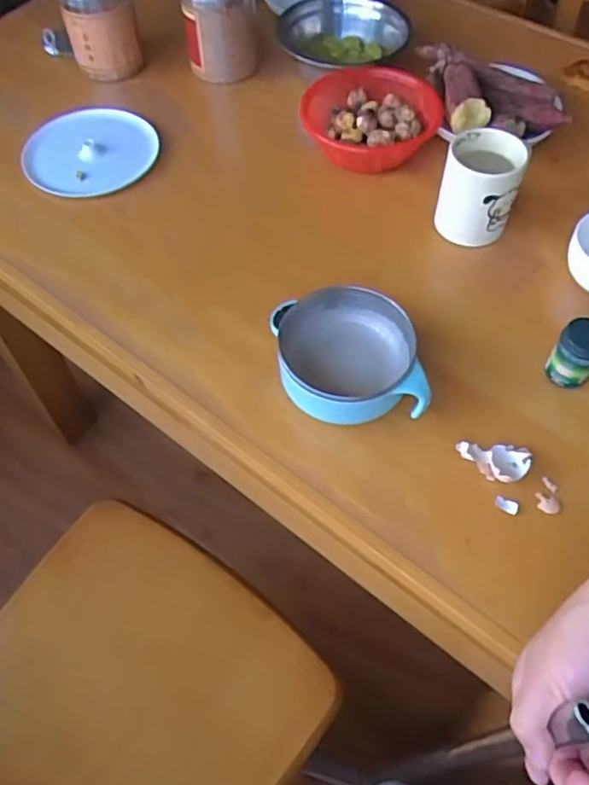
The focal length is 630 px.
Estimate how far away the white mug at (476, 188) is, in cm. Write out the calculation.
Edges: (497, 129), (458, 246)
True size ≈ 14.0 cm
Size in the image = sqrt((497 - 458)^2 + (246 - 129)^2) = 123 px
Distance = focal length * true size / size in the image = 630 * 14.0 / 123 = 71.7 cm
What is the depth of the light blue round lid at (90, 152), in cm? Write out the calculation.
Edges: (21, 152), (160, 152)
True size ≈ 17.8 cm
Size in the image = 160 - 21 = 139 px
Distance = focal length * true size / size in the image = 630 * 17.8 / 139 = 80.7 cm
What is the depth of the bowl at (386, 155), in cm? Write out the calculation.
Edges: (299, 119), (442, 119)
True size ≈ 18.5 cm
Size in the image = 442 - 299 = 143 px
Distance = focal length * true size / size in the image = 630 * 18.5 / 143 = 81.5 cm
